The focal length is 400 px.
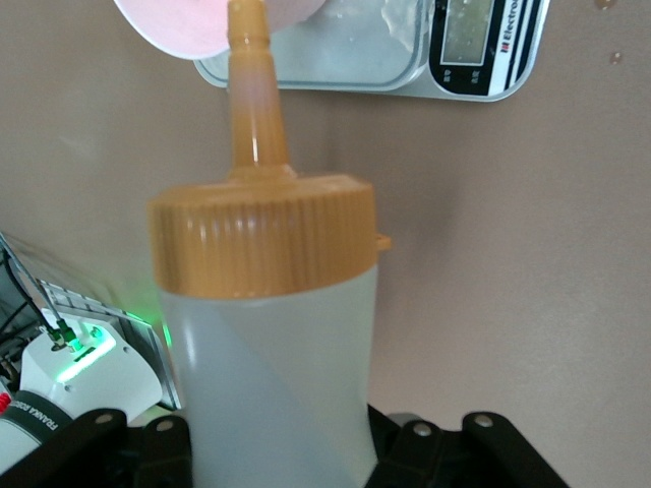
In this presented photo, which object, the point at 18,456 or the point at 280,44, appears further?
the point at 18,456

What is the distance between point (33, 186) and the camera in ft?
1.53

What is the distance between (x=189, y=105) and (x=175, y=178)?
0.245 ft

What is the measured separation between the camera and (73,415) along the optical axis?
476mm

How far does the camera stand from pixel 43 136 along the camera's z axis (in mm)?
409

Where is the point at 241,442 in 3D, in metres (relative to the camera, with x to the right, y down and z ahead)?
(-0.020, 0.045, 0.089)

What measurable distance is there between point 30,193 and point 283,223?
529 millimetres

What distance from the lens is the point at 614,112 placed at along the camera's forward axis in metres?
0.20

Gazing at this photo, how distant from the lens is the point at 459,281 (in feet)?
0.95

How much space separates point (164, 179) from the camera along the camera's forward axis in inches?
14.41

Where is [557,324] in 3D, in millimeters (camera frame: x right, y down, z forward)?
(162, 56, 275)

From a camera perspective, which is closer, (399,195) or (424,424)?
(424,424)

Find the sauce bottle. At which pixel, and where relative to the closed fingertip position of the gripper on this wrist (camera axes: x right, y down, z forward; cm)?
[271,375], offset (-0.2, -3.0, -7.4)

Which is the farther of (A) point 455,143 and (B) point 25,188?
(B) point 25,188

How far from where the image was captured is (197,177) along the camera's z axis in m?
0.35

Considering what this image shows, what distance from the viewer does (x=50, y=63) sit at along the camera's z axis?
35.3 cm

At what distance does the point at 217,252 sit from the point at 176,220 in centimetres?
1.2

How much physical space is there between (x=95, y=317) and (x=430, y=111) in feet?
1.81
